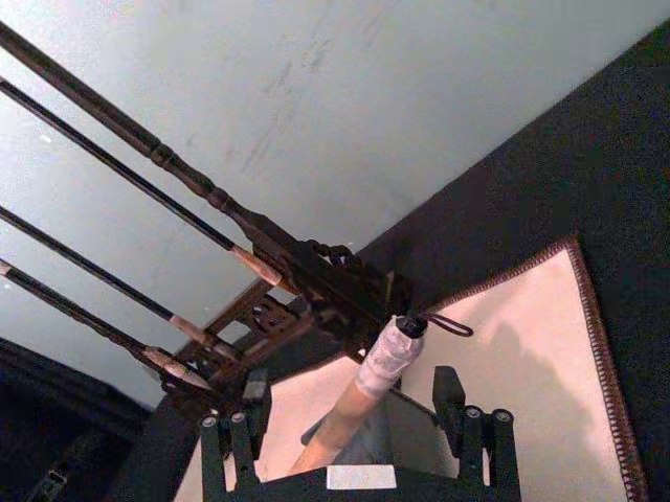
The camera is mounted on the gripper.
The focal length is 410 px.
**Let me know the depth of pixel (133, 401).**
39.9 inches

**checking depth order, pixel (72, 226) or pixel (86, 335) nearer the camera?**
pixel (72, 226)

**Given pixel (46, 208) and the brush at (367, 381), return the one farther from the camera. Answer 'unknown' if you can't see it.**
pixel (46, 208)

